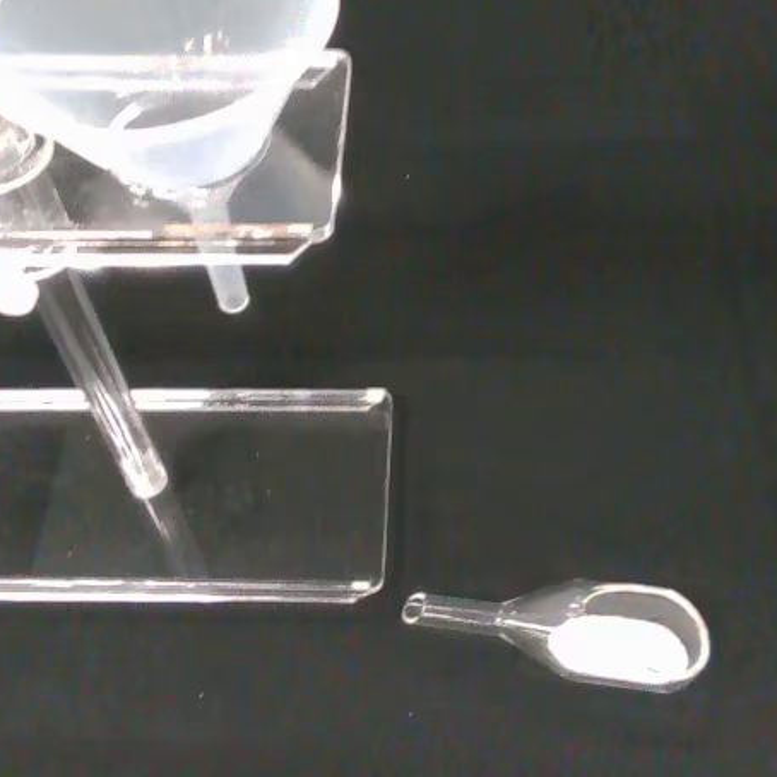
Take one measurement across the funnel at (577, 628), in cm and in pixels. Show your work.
Physical size ≈ 10.7 cm
Opposite edges: (407, 605), (709, 647)
Size in pixels = sqrt((709 - 407)^2 + (647 - 605)^2) = 305 px
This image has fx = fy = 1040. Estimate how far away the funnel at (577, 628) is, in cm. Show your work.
Distance = focal length * physical size / size in pixels = 1040 * 10.7 / 305 = 36.5 cm
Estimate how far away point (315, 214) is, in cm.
26.3
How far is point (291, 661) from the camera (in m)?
0.382
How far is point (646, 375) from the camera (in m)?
0.452
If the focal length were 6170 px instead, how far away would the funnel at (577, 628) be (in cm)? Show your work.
Distance = focal length * physical size / size in pixels = 6170 * 10.7 / 305 = 216.5 cm
